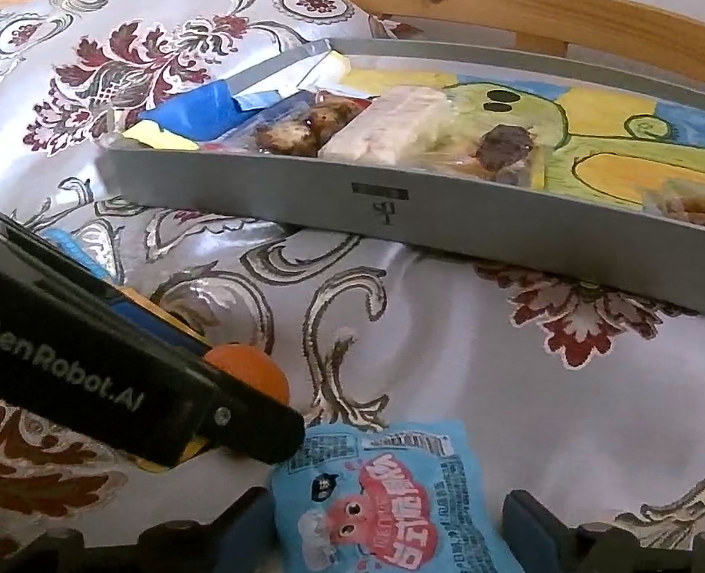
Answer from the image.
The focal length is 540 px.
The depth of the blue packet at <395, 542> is 126 mm.
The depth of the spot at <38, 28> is 383 mm.
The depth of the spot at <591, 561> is 72 mm.
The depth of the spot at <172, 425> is 94 mm.
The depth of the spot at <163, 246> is 241 mm.
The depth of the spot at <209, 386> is 99 mm.
